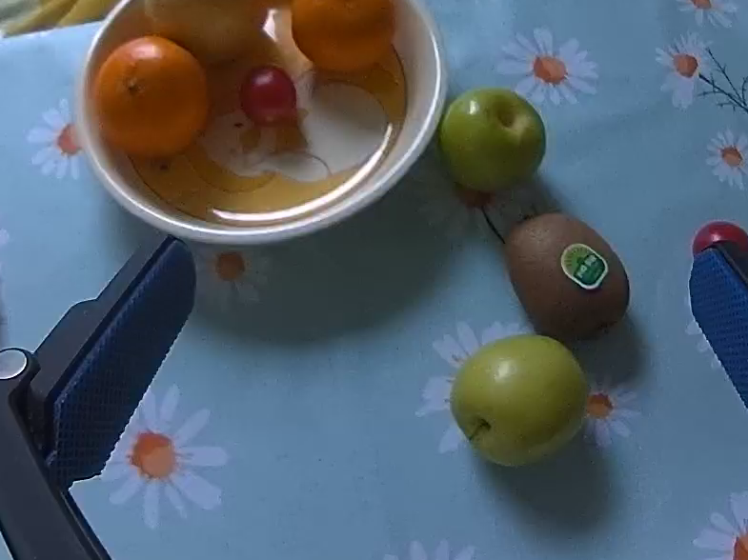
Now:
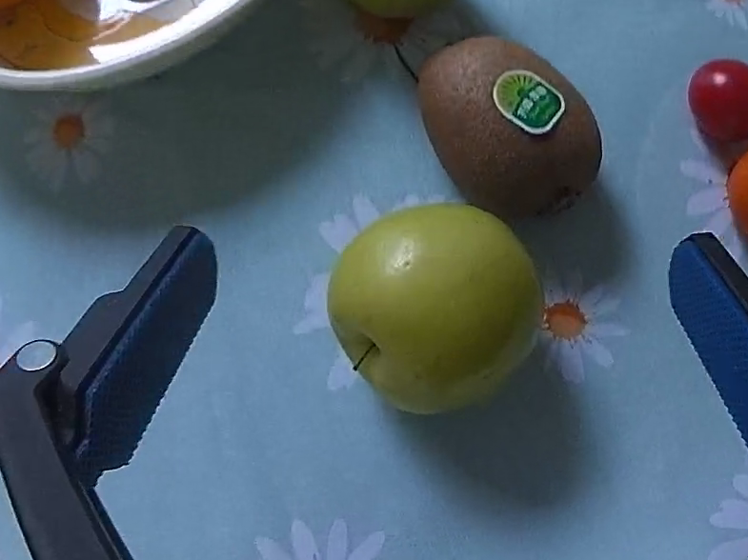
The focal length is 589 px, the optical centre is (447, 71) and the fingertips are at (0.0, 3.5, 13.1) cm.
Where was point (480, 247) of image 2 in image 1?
[554, 363]
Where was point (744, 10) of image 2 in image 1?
[743, 172]
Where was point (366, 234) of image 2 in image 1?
[480, 355]
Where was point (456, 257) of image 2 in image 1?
[540, 370]
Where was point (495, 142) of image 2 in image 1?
[562, 294]
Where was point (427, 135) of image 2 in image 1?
[511, 283]
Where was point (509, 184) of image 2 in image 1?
[568, 321]
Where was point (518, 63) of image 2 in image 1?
[578, 237]
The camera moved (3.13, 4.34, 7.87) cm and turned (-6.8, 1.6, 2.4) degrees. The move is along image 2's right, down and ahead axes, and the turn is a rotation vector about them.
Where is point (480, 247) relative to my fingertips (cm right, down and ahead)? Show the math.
Match in image 1: (554, 363)
Lens distortion: too large to triangulate
Depth by eye: about 13.2 cm
Right of the camera: about 0.8 cm
Down from the camera: about 4.1 cm
From the fingertips = (right, down, depth) - fingertips = (0.8, 4.1, 13.2) - (0.0, 3.5, 13.1) = (0.8, 0.6, 0.1) cm
Would the fingertips close on that exact spot? yes
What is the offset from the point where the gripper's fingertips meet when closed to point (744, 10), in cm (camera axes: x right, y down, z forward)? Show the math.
Match in image 1: (743, 172)
Lens distortion: too large to triangulate
Depth by eye: about 24.9 cm
Right of the camera: about 13.9 cm
Down from the camera: about -2.9 cm
From the fingertips = (right, down, depth) - fingertips = (13.9, -2.9, 24.9) - (0.0, 3.5, 13.1) = (13.9, -6.4, 11.8) cm
Would the fingertips close on that exact spot? no
